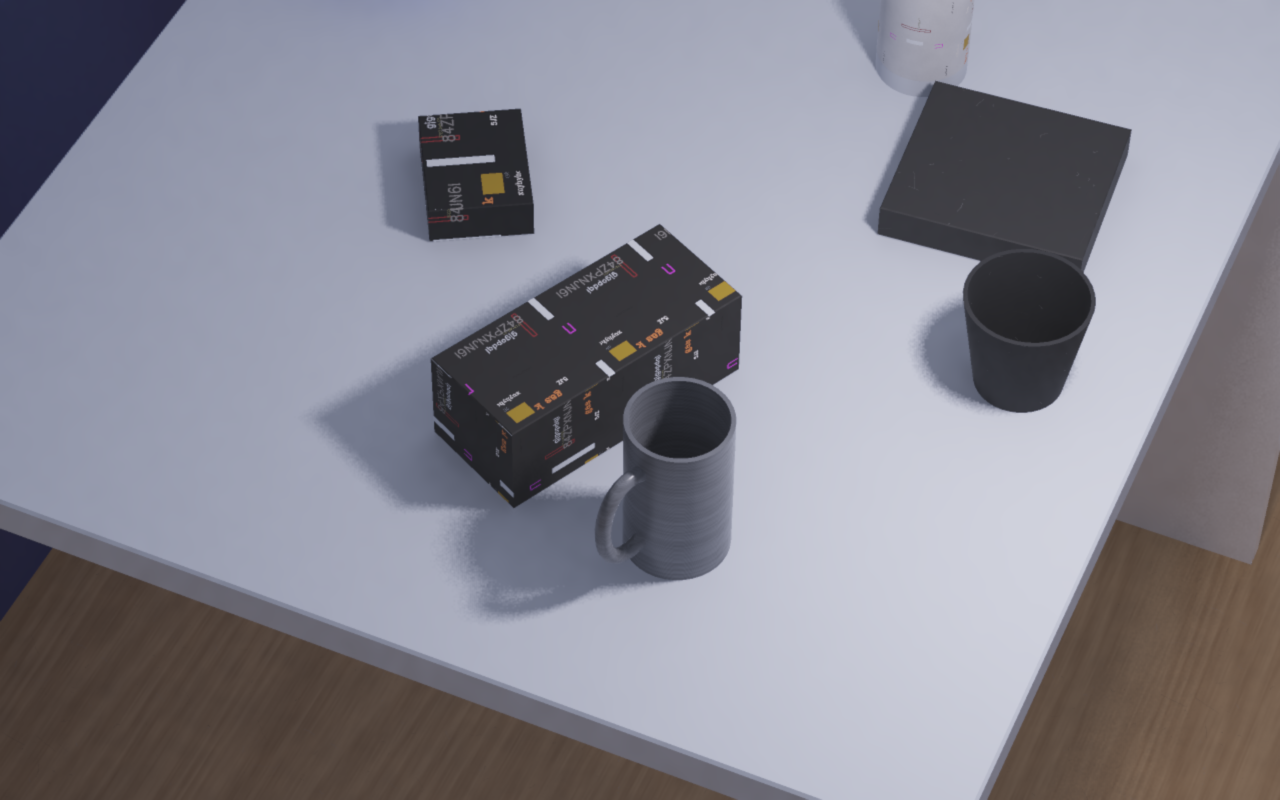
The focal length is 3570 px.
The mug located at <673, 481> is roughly 0.2 feet across.
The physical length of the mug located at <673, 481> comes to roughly 0.4 feet.
